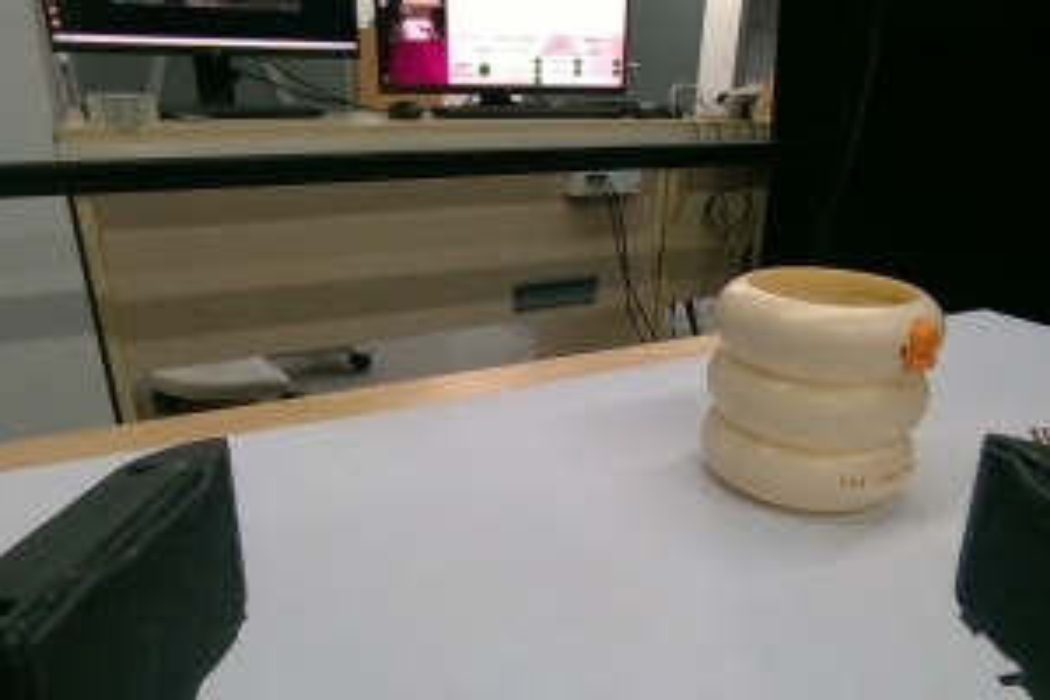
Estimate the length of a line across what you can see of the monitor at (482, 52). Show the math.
Real span ≈ 61.3 cm
Opposite edges: (379, 52), (628, 52)
Apparent span = 628 − 379 = 249 px
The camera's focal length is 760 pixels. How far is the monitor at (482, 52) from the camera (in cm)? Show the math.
Distance = focal length × real span ÷ apparent span = 760 × 61.3 ÷ 249 = 187.1 cm
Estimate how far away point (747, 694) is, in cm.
25.1
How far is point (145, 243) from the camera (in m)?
1.322
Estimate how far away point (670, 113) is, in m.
1.756
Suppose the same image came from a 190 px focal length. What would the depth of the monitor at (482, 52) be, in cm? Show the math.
Distance = focal length × real span ÷ apparent span = 190 × 61.3 ÷ 249 = 46.8 cm
